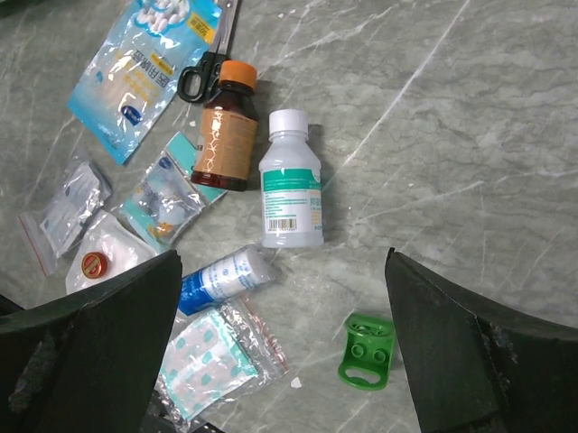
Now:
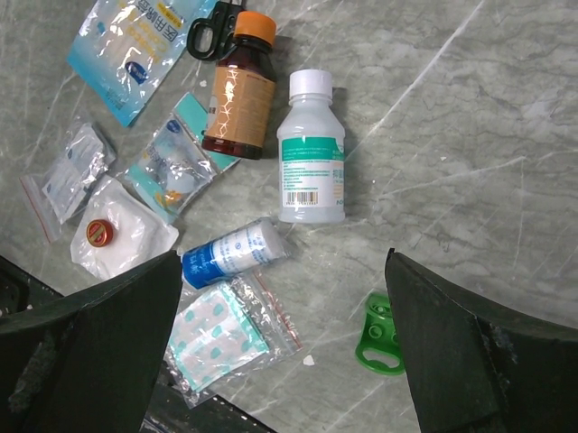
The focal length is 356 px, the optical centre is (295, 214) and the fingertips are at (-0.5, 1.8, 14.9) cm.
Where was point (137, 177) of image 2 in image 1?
[131, 211]
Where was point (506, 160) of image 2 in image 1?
[466, 184]
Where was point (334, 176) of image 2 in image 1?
[311, 204]
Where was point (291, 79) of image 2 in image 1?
[270, 119]
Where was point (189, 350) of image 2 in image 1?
[180, 378]
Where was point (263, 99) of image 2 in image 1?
[246, 136]
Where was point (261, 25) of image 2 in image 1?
[243, 72]
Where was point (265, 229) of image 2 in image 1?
[250, 255]
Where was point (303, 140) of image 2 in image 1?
[282, 172]
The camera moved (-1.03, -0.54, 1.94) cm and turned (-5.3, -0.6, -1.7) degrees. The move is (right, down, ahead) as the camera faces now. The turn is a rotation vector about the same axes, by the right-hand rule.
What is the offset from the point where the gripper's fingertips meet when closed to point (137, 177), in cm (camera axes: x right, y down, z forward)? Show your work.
Match in image 1: (131, 211)
Lens distortion: small
Corrected for the turn = (131, 211) rotated by (5.3, 0.6, 1.7) degrees = (135, 173)
Shift in y = 173 − 177 = -4 px, too small to triangulate
Estimated depth ≈ 31.2 cm
Right of the camera ≈ -14.0 cm
Down from the camera ≈ -3.3 cm
Offset = (right, down, depth) − fingertips = (-14.0, -3.3, 31.2) − (-0.5, 1.8, 14.9) = (-13.5, -5.1, 16.3) cm
Between the fingers? no
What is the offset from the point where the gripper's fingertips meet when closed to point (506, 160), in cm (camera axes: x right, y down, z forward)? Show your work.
Match in image 1: (466, 184)
Lens distortion: small
Corrected for the turn = (466, 184) rotated by (5.3, 0.6, 1.7) degrees = (474, 156)
Shift in x = 474 − 506 = -32 px
Pixels from centre = 474 − 295 = 179 px
Depth = (focal length × move right − pixels from centre × move ahead) ÷ shift = (356 × (-1.03) − 179 × 1.94) ÷ (-32) = (-366.68 − 347.26) ÷ (-32) = -713.94 ÷ (-32) = 22.3 cm
Right of the camera = (x − centre x) × depth ÷ focal length = (506 − 295) × 22.3 ÷ 356 = 13.2 cm
Down from the camera = (y − centre y) × depth ÷ focal length = (160 − 214) × 22.3 ÷ 356 = -3.4 cm
Offset = (right, down, depth) − fingertips = (13.2, -3.4, 22.3) − (-0.5, 1.8, 14.9) = (13.7, -5.2, 7.4) cm
Between the fingers? no
